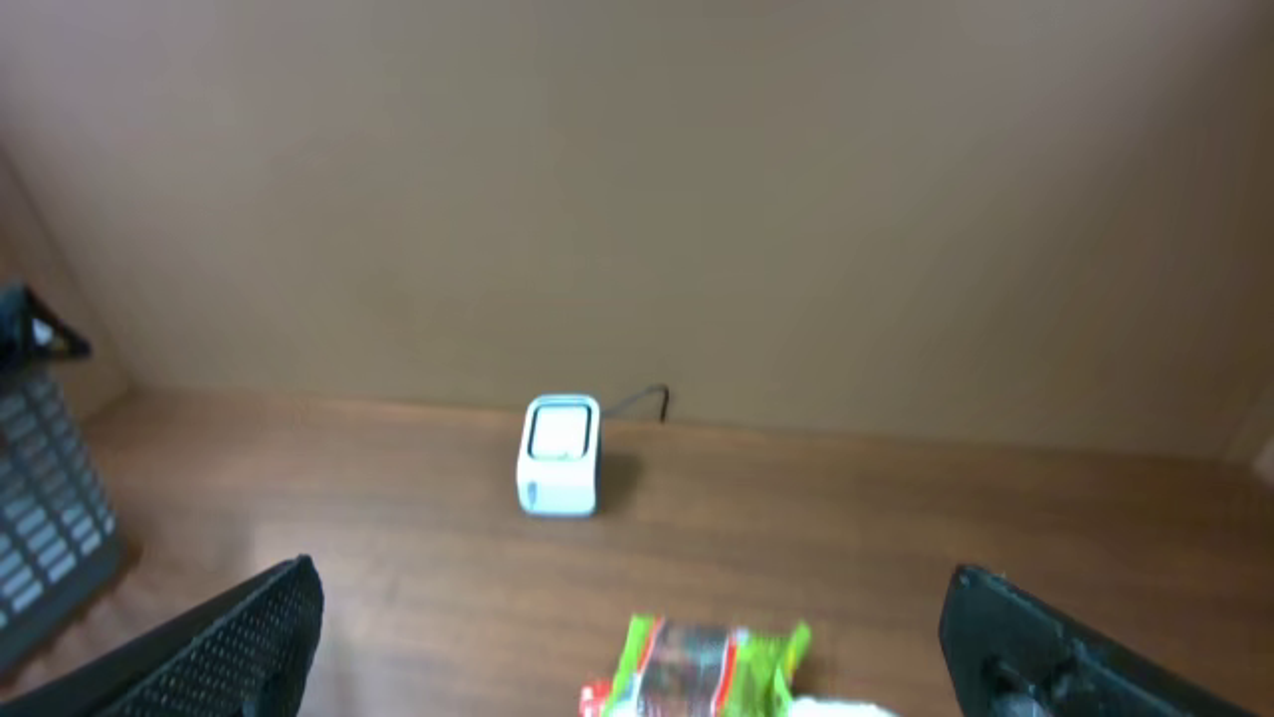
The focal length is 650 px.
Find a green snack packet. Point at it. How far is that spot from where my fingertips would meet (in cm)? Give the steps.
Where the fingertips would meet: pixel (629, 593), depth ≈ 9.5 cm
Green snack packet: pixel (697, 670), depth ≈ 51.7 cm
Forward = object depth - fingertip depth = 51.7 - 9.5 = 42.2 cm
Right of the fingertips ≈ 5.4 cm
Down from the fingertips ≈ 21.7 cm
Distance = √(forward² + right² + down²) = √(42.2² + 5.4² + 21.7²) = 47.8 cm
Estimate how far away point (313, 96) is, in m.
0.73
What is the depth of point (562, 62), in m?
0.66
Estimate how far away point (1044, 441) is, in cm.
79.2
